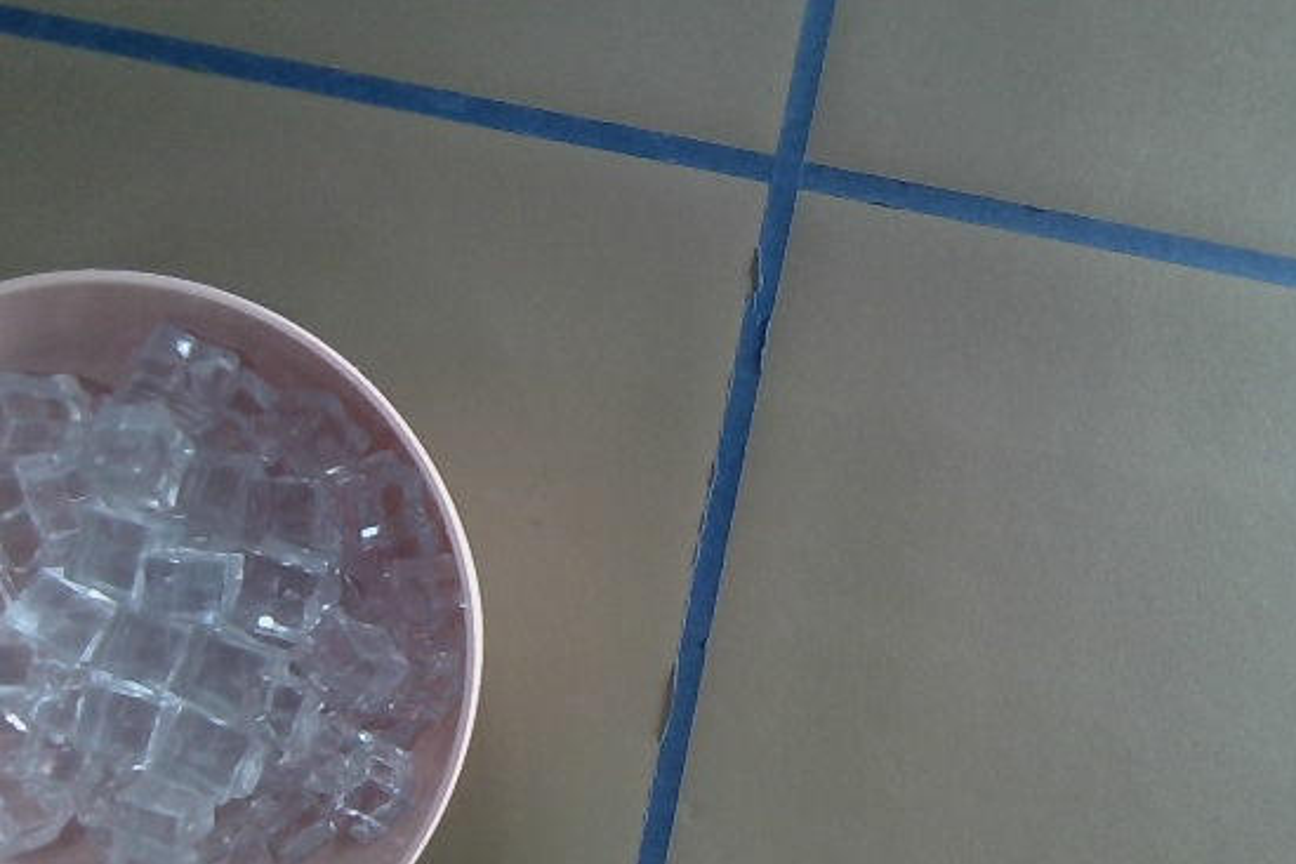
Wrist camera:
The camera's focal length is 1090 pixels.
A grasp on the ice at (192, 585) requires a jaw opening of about 28 mm.
